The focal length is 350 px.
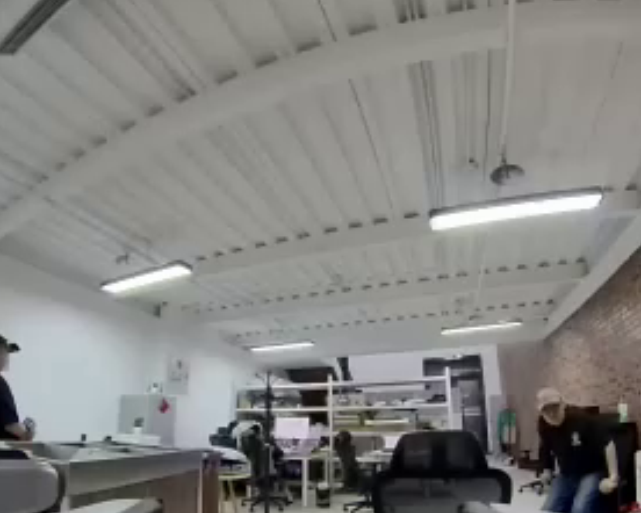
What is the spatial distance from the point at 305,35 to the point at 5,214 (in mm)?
2998

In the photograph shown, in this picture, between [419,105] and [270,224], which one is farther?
[270,224]

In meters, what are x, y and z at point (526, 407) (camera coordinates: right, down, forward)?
(3.401, 2.350, 4.879)

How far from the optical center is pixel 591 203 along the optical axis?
204.1cm

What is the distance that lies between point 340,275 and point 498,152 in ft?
7.924

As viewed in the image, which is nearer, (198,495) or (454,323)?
(198,495)

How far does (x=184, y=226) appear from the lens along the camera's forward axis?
3.209 m

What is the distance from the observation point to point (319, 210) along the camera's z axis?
3035 mm

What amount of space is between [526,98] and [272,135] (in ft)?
5.121

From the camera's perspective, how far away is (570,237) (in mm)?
3355

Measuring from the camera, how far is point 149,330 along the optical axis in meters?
4.729

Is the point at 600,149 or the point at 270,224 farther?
the point at 270,224

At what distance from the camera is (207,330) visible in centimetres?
585.2

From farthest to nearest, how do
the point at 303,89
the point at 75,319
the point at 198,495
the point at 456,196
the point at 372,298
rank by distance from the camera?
the point at 372,298, the point at 75,319, the point at 456,196, the point at 303,89, the point at 198,495

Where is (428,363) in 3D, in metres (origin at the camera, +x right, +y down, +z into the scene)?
(1.777, 1.704, 5.371)

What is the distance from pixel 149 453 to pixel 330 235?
265.6 cm

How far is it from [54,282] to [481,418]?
645.8 centimetres

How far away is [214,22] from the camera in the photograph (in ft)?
5.087

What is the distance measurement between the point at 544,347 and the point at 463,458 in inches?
204.40

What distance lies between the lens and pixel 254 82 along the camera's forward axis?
1.791m

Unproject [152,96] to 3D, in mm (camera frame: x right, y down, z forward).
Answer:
(-963, -962, 1906)

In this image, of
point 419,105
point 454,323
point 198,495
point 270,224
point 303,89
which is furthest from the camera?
point 454,323

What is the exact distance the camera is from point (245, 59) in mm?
1756
